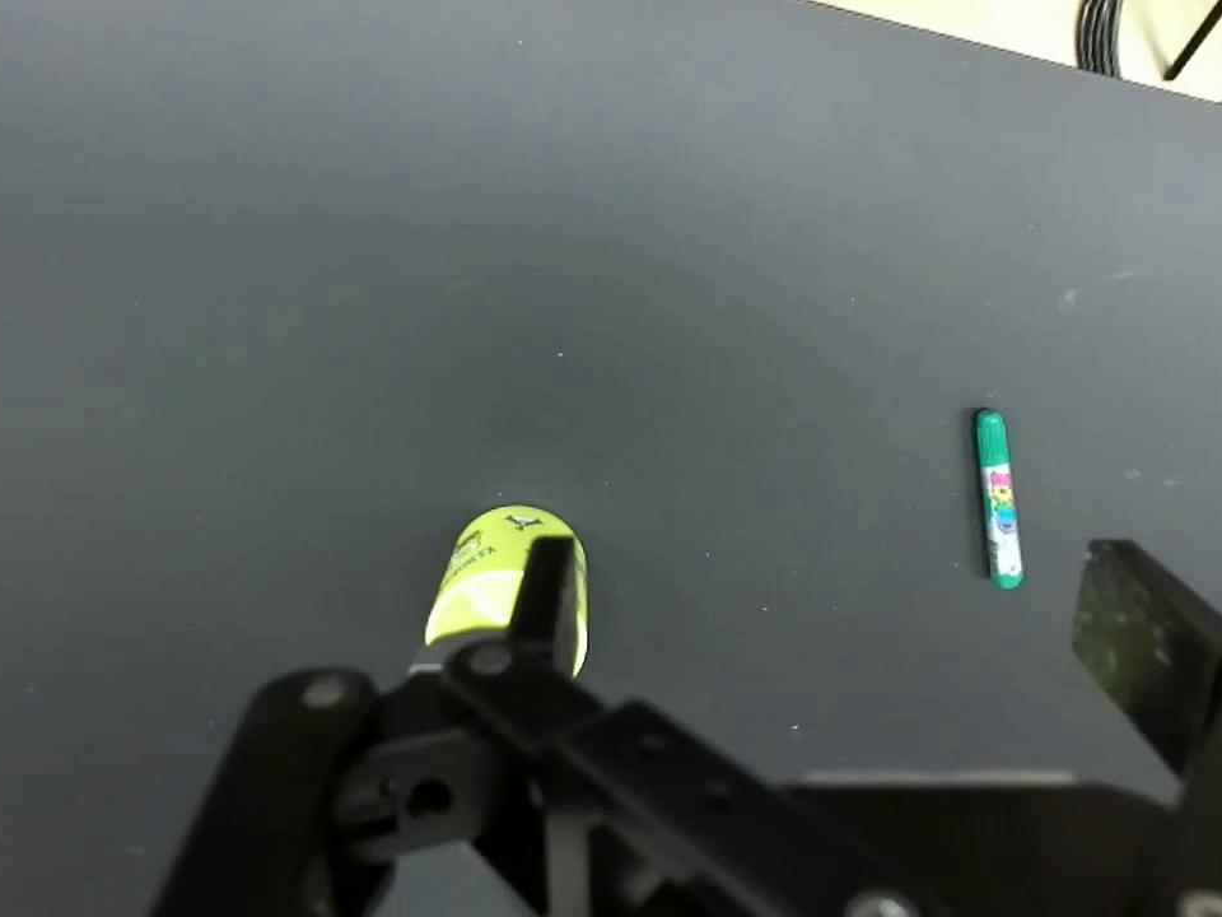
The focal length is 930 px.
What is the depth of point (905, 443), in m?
0.586
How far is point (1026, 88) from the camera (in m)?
0.521
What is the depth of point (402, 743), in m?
0.110
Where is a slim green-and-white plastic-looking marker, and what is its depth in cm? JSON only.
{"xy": [1002, 510], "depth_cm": 58.5}
